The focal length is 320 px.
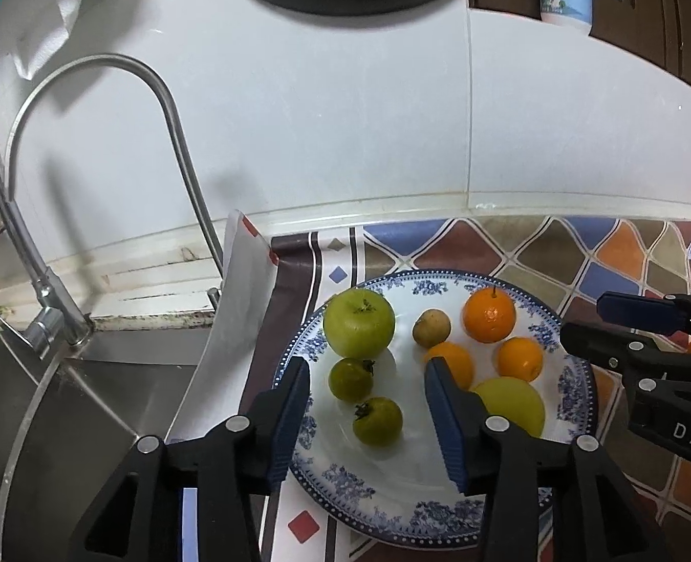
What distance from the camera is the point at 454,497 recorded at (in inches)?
5.10

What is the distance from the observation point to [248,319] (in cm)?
24.6

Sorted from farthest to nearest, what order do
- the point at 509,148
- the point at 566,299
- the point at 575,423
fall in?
the point at 509,148, the point at 566,299, the point at 575,423

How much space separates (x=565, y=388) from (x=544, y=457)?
13.9cm

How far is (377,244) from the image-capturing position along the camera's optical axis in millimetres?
290

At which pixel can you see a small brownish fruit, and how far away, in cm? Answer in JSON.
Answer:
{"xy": [431, 328], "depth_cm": 21.0}

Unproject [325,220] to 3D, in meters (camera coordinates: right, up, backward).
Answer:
(-0.019, 0.059, -0.302)

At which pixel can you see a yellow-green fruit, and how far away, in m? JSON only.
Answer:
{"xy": [514, 402], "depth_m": 0.131}

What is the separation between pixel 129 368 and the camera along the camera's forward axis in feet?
0.87

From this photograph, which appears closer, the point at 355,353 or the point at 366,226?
the point at 355,353

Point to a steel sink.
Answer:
(64, 422)

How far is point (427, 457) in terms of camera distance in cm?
15.5

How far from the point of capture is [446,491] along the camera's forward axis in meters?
0.13

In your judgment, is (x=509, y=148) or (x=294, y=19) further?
(x=509, y=148)

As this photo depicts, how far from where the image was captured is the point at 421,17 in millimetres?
188

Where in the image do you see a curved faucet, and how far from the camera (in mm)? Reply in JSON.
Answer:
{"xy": [166, 106], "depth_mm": 154}

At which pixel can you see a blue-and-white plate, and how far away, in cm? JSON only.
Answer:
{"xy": [386, 479], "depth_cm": 14.6}

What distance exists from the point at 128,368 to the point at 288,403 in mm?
278

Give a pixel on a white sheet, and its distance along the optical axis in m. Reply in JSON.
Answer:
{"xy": [237, 320], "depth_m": 0.227}

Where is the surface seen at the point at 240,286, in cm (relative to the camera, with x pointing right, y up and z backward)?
(-8.2, -0.4, -23.5)

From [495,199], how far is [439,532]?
29.6 cm

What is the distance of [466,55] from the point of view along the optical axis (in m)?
0.21

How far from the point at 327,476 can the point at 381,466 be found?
31 mm
